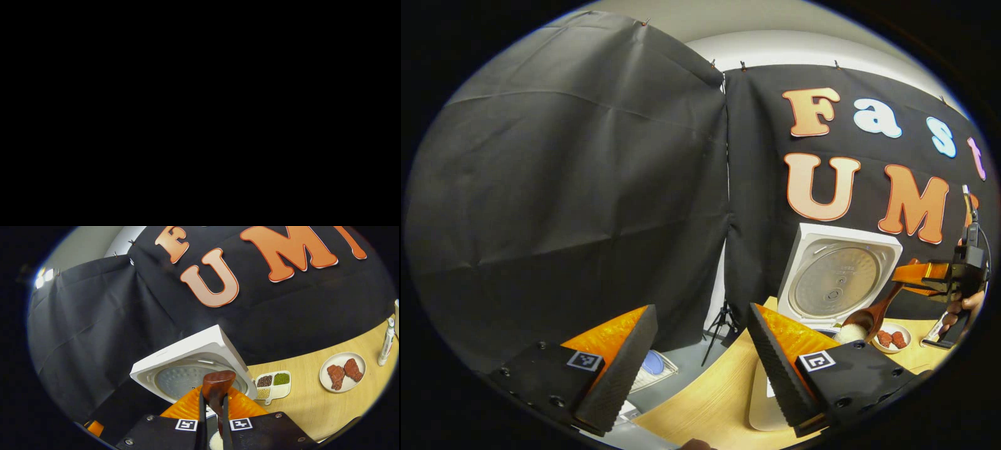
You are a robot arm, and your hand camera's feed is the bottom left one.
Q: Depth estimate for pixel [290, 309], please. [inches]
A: Somewhere near 18.0 inches.
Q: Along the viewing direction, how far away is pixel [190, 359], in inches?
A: 7.0 inches from the camera.
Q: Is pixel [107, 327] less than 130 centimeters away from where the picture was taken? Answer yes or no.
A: Yes.
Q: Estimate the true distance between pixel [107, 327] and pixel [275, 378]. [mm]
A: That's roughly 908 millimeters.
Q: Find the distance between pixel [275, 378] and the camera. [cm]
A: That's 45.0 centimeters.
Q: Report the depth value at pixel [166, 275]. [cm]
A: Estimated at 76.3 centimeters.
